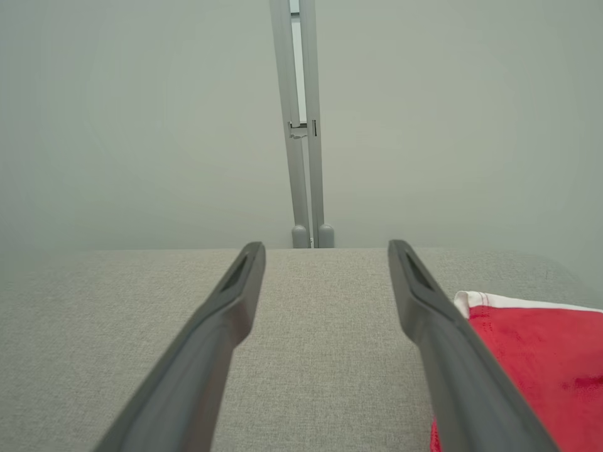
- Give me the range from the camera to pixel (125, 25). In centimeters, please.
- 62.3 cm.
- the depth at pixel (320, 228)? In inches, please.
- 31.6 in.
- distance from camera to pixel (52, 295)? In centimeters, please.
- 42.8 cm.
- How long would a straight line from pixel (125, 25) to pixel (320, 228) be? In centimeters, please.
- 60.2 cm.
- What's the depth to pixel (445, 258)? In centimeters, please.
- 44.6 cm.
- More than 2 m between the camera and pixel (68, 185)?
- No.
